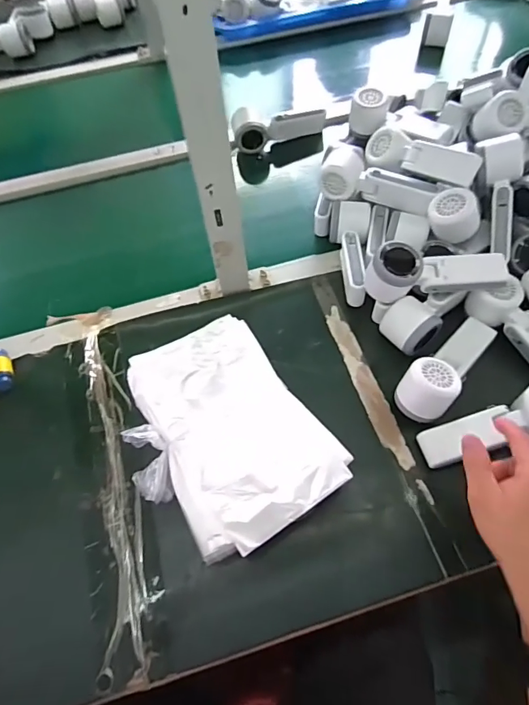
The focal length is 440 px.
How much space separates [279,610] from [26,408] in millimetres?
383

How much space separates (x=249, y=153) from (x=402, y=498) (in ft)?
2.05

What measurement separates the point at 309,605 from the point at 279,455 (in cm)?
14.8

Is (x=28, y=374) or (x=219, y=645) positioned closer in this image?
(x=219, y=645)

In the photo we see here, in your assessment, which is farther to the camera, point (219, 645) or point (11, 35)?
point (11, 35)

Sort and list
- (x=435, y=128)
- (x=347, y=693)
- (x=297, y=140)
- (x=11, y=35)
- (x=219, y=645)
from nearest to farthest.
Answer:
1. (x=219, y=645)
2. (x=347, y=693)
3. (x=435, y=128)
4. (x=297, y=140)
5. (x=11, y=35)

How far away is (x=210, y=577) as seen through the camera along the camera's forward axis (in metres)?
0.44

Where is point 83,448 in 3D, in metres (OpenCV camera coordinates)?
(-0.213, 0.114, 0.519)

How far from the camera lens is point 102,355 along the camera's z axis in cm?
57.5

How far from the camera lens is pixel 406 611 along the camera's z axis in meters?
0.59

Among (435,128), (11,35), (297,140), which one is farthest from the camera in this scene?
(11,35)

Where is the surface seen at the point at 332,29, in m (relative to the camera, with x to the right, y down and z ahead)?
(0.154, -0.728, 1.022)

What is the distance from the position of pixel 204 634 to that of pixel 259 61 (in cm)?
114.9

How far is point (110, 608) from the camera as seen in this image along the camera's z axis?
0.43 metres

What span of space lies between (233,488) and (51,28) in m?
1.16

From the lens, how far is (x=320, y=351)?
56.4cm

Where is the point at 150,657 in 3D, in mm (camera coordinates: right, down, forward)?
(-107, 287, 405)

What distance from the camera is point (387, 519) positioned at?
0.45m

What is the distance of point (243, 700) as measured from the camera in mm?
584

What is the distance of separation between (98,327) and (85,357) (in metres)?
0.05

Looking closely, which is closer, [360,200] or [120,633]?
[120,633]

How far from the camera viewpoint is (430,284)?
534mm

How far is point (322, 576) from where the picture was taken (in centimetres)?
43.7
